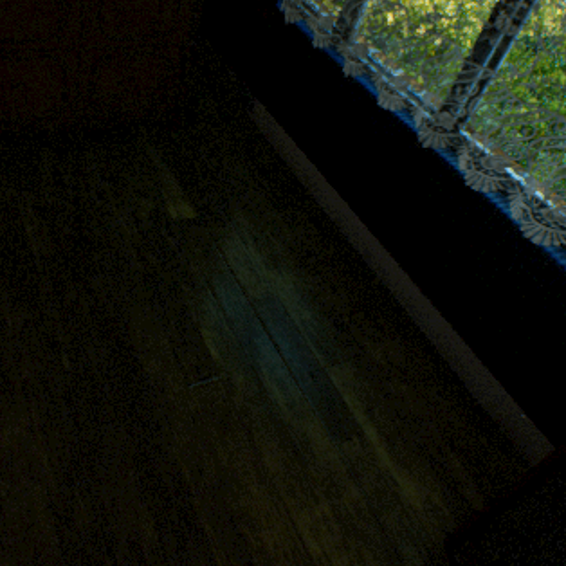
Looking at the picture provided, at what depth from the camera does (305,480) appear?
7.68 ft

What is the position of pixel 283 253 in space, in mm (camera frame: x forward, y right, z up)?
(3108, -15, 170)

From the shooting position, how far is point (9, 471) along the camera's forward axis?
2002mm

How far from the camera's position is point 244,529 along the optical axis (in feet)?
7.06

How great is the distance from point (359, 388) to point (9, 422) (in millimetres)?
1452

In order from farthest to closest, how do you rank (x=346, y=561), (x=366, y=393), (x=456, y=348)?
(x=456, y=348) > (x=366, y=393) > (x=346, y=561)

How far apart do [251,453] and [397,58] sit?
208 inches

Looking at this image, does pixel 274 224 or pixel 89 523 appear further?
pixel 274 224

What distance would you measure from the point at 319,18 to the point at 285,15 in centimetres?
22

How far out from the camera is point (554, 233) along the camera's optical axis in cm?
244

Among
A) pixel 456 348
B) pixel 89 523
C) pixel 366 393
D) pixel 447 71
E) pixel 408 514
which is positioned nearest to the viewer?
pixel 89 523

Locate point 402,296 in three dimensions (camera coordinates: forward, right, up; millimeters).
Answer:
(3068, 573, -46)

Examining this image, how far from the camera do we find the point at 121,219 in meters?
2.92

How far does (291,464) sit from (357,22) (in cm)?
224

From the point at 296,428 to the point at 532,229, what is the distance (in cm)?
122

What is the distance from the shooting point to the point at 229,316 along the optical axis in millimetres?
2728

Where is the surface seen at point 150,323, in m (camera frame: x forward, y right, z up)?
(2.57, -0.60, -0.17)

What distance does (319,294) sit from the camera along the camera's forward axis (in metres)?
2.99

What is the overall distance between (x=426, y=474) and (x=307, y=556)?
62cm

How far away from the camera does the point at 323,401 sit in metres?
2.59

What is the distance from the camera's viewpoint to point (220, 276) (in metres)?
2.87

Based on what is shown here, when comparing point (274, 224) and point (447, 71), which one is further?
point (447, 71)

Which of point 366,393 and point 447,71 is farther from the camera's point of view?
point 447,71
